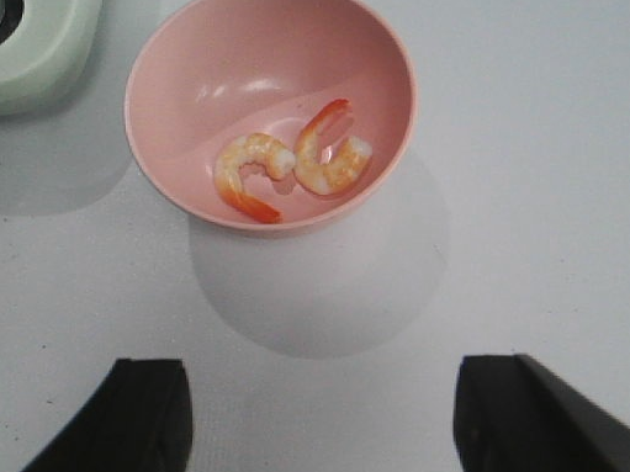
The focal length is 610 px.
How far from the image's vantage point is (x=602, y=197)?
0.321 meters

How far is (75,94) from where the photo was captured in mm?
353

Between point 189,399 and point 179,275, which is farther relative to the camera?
point 179,275

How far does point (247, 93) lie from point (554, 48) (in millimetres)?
180

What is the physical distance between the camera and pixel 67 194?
0.331 m

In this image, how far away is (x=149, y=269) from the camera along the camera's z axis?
0.314 meters

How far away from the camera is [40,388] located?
0.292 m

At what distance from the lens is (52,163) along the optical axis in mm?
337

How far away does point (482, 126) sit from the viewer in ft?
1.110

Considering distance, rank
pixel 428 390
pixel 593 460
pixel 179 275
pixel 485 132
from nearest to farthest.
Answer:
pixel 593 460, pixel 428 390, pixel 179 275, pixel 485 132

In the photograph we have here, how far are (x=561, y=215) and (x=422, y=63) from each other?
117 millimetres

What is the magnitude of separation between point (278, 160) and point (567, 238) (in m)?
0.154

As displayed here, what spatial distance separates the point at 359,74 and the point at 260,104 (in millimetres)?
57

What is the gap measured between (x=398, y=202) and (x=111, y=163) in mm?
160

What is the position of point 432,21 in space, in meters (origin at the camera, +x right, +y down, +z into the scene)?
(0.070, -0.128, 0.365)

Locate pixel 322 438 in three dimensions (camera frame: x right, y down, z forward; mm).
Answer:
(3, 94, 282)

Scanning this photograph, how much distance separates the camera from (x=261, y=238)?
1.043 feet

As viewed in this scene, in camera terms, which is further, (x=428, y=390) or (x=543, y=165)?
(x=543, y=165)

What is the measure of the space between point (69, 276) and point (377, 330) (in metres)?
0.160

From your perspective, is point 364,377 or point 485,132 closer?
point 364,377

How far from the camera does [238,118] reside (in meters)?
0.331

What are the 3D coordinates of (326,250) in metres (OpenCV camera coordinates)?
(0.006, 0.008, 0.315)

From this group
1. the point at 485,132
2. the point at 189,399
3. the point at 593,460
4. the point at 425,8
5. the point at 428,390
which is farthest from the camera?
the point at 425,8
